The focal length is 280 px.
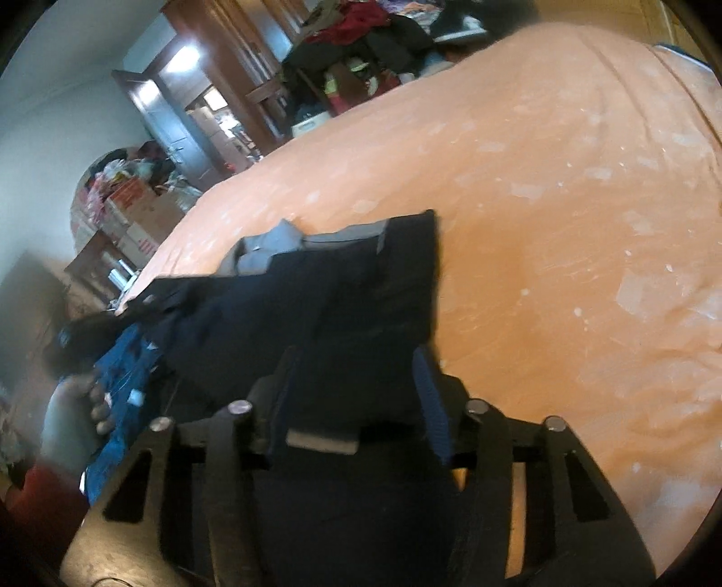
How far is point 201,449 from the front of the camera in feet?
0.198

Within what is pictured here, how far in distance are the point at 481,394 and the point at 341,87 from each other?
166.1cm

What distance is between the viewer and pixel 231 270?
1.300 ft

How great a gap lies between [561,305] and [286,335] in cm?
22.1

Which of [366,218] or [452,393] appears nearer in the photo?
[452,393]

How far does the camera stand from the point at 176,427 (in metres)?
0.065

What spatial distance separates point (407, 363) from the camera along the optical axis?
0.187m

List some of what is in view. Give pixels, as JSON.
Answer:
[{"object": "red sleeve", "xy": [41, 506]}]

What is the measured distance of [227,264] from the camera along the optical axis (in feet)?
1.341

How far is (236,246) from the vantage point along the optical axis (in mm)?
434

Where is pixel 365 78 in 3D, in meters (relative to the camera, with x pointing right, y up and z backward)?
(0.044, 1.164, -1.229)

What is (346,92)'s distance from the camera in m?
1.312

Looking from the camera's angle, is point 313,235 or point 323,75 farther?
point 323,75

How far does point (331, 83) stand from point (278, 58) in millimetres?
660

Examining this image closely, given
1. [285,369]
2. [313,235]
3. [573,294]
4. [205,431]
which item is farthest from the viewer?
[313,235]

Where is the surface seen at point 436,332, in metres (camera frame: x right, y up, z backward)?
(0.057, -0.032, -0.196)

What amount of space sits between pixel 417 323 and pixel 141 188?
85.98 inches

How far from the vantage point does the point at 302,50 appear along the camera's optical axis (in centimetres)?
106.0
